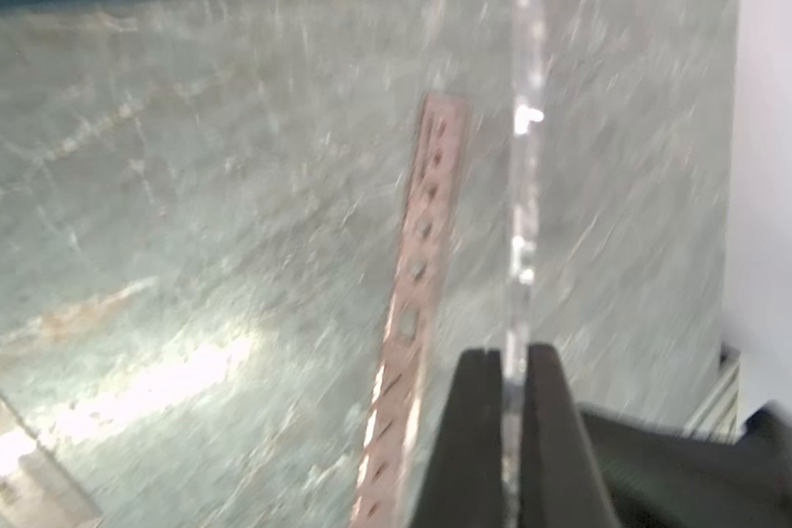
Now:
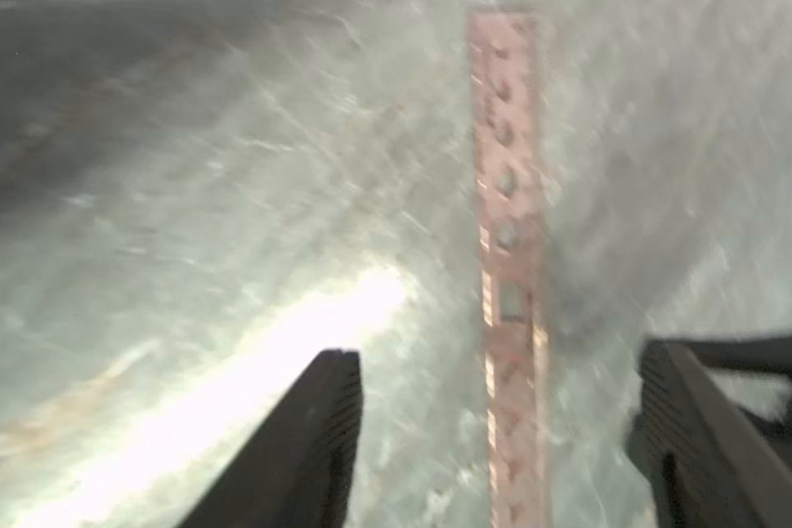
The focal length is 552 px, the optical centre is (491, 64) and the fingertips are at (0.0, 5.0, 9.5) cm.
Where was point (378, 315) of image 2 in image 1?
[308, 306]
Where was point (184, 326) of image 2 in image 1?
[175, 274]
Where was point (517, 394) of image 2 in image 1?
[396, 403]
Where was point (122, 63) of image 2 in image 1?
[189, 79]
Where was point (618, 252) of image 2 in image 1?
[499, 307]
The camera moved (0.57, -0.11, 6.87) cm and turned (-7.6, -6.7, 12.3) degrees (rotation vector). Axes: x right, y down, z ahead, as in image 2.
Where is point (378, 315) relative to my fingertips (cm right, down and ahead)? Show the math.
Same point in image 1: (308, 306)
Lens distortion: small
With the camera's turn undone = (308, 306) rotated by (7.6, 6.7, -12.3) degrees = (428, 242)
Shift in y = 242 − 315 = -73 px
Pixels from centre = 242 − 64 = 178 px
Depth = (focal length × move down − pixels from centre × move ahead) ÷ shift = (552 × (-0.11) − 178 × 6.87) ÷ (-73) = (-60.72 − 1222.86) ÷ (-73) = -1283.58 ÷ (-73) = 17.6 cm
Right of the camera ≈ -3.6 cm
Down from the camera ≈ 7.5 cm
Offset = (right, down, depth) − fingertips = (-3.6, 7.5, 17.6) − (0.0, 5.0, 9.5) = (-3.6, 2.5, 8.1) cm
Is that point where the fingertips would close? no
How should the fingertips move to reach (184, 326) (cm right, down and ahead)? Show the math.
Same point in image 1: (175, 274)
Lens distortion: small
With the camera's turn undone = (175, 274) rotated by (7.6, 6.7, -12.3) degrees = (306, 235)
Shift in x = 306 − 184 = 122 px
Pixels from centre = 306 − 491 = -185 px
Depth = (focal length × move right − pixels from centre × move ahead) ÷ shift = (552 × 0.57 − (-185) × 6.87) ÷ 122 = (314.64 − (-1270.95)) ÷ 122 = 1585.59 ÷ 122 = 13.0 cm
Right of the camera ≈ -7.3 cm
Down from the camera ≈ 5.8 cm
Offset = (right, down, depth) − fingertips = (-7.3, 5.8, 13.0) − (0.0, 5.0, 9.5) = (-7.3, 0.8, 3.5) cm
Is that point where the fingertips would close? no
